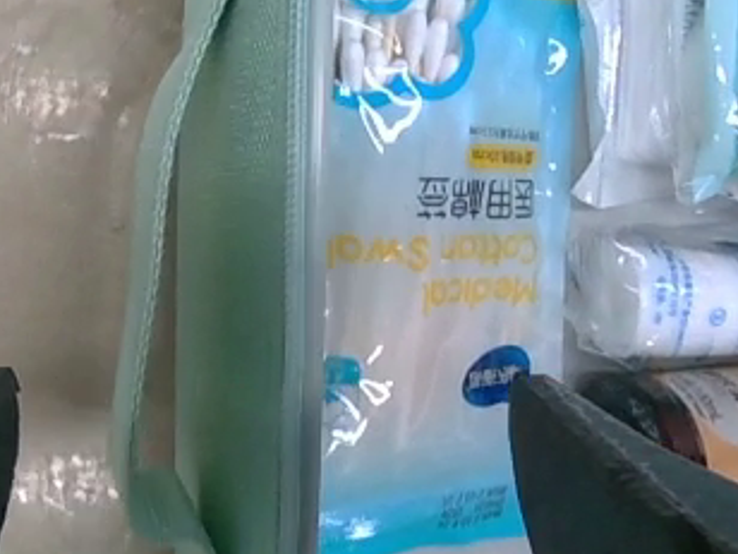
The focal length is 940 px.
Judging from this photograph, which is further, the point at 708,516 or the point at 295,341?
the point at 295,341

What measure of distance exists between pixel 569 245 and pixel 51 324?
136 millimetres

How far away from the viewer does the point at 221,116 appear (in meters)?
0.172

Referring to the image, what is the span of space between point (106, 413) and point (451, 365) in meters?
0.086

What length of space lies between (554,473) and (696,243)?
0.486ft

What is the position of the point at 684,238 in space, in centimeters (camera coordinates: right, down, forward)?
(8.4, -1.1, 25.6)

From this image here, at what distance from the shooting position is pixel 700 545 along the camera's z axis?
84 millimetres

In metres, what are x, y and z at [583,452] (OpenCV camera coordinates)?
(0.025, 0.021, 0.113)

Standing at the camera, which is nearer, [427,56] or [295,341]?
[295,341]

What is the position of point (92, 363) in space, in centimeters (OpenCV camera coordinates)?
(-6.7, 2.1, 22.2)

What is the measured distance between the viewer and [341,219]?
0.217 metres

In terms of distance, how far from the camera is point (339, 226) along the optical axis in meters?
0.217

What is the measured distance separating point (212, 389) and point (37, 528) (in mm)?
69

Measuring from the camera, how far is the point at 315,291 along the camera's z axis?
15.6 cm

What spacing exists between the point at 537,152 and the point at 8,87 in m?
0.133

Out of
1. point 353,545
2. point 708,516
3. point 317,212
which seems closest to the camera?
point 708,516

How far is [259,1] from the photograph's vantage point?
0.525ft

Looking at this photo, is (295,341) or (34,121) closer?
(295,341)

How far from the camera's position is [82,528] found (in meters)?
0.224

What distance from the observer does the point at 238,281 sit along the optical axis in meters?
0.169

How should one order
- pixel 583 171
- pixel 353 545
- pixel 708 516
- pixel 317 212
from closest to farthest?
pixel 708 516, pixel 317 212, pixel 353 545, pixel 583 171

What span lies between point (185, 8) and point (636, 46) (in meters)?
0.117

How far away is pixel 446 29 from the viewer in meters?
0.223
